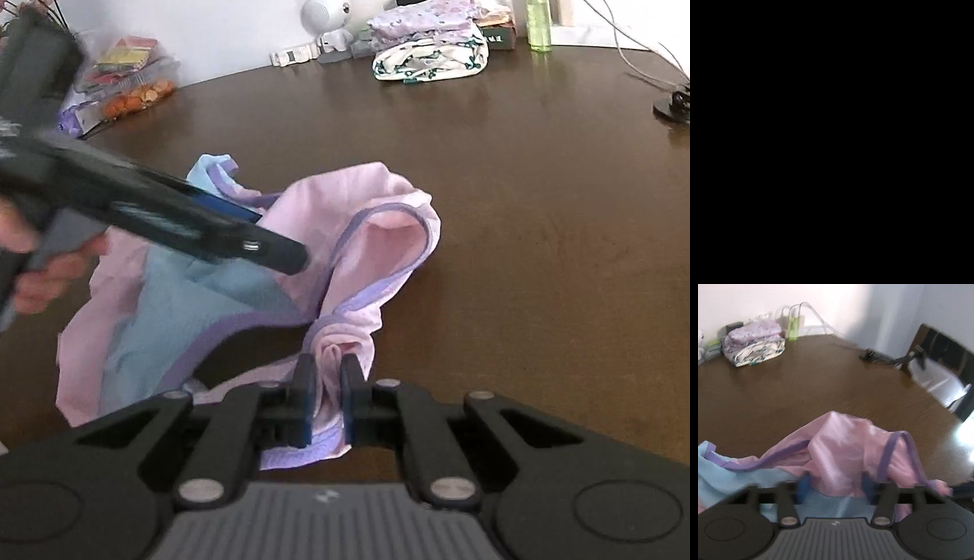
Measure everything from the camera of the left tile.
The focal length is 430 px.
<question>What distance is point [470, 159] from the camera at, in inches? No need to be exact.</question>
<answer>13 inches</answer>
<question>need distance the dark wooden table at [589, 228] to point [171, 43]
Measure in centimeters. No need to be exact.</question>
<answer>99 centimeters</answer>
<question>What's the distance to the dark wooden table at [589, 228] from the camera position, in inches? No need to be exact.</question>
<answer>10 inches</answer>
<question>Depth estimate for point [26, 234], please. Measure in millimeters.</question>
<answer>157 millimeters</answer>
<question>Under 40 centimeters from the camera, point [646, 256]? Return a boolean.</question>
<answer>true</answer>
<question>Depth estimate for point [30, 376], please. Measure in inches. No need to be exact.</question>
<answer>11 inches</answer>
